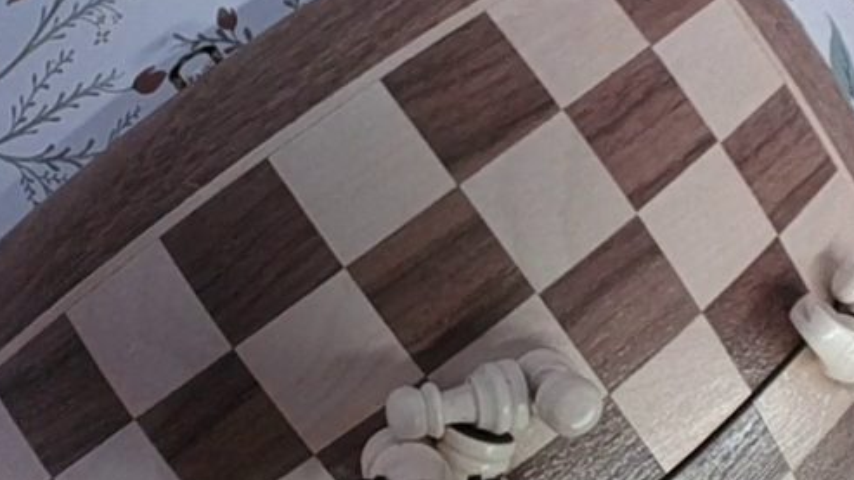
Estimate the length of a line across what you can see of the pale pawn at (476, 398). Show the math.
Physical size: about 2.8 cm
Edge pixels: (387, 405), (529, 395)
Size in pixels = sqrt((529 - 387)^2 + (405 - 395)^2) = 142 px
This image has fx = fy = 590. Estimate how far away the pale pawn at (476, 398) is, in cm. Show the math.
Depth = focal length * physical size / size in pixels = 590 * 2.8 / 142 = 11.6 cm
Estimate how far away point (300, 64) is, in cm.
12.9
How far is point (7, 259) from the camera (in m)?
0.12
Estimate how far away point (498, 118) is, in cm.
13.2
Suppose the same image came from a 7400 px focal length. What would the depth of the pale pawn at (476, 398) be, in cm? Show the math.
Depth = focal length * physical size / size in pixels = 7400 * 2.8 / 142 = 145.9 cm
